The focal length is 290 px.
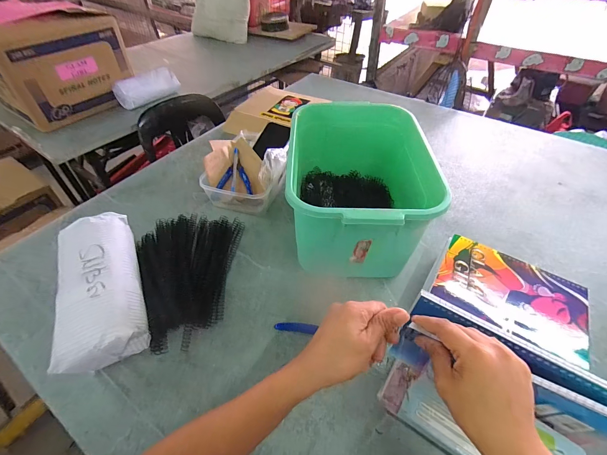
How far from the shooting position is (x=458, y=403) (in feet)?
0.767

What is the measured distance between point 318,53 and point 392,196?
6.793 ft

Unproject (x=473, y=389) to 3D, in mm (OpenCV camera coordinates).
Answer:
(133, 126, 226)

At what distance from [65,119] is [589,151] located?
6.073 ft

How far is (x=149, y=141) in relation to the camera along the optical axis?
3.924ft

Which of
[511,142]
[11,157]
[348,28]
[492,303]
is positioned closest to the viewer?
[492,303]

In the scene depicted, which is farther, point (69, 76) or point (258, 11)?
point (258, 11)

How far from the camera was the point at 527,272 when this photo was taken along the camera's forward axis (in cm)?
46.0

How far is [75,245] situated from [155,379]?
0.261m

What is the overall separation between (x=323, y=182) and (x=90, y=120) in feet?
3.854

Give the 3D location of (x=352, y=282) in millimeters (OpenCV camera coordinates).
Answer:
(90, 102, 535)

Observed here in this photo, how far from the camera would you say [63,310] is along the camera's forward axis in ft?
1.355

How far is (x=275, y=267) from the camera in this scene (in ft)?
1.841

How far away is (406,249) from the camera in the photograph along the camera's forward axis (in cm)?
48.1

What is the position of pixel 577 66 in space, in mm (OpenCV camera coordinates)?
(1432, -841, 1519)

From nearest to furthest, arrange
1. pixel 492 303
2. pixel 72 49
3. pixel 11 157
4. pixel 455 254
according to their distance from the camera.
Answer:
pixel 492 303, pixel 455 254, pixel 72 49, pixel 11 157

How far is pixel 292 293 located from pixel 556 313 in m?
0.396

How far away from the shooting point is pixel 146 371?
0.431 metres

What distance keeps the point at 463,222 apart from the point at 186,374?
0.607 meters

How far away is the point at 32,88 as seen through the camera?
1119mm

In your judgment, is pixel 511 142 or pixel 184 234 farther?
pixel 511 142

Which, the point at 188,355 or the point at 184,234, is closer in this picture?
the point at 188,355

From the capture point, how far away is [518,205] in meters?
0.676
